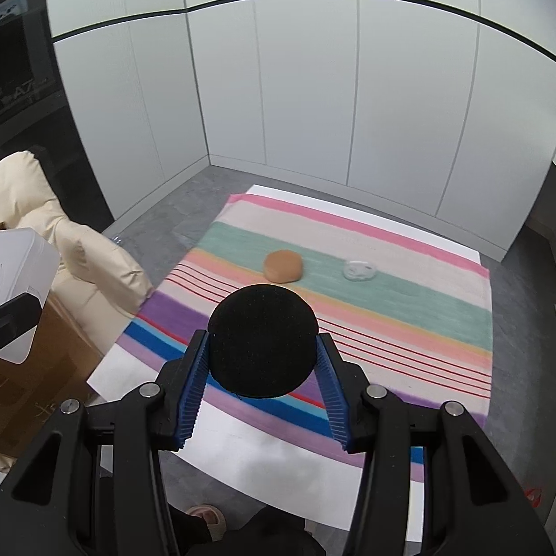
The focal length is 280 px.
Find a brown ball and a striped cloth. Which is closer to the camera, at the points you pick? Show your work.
Brown ball: at (281, 265), depth ≈ 44.3 cm
Striped cloth: at (417, 325), depth ≈ 36.3 cm
Comparison: 36.3 < 44.3
Closer: striped cloth
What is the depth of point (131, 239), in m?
1.261
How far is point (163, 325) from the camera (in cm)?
39.4
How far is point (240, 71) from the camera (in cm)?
112.0
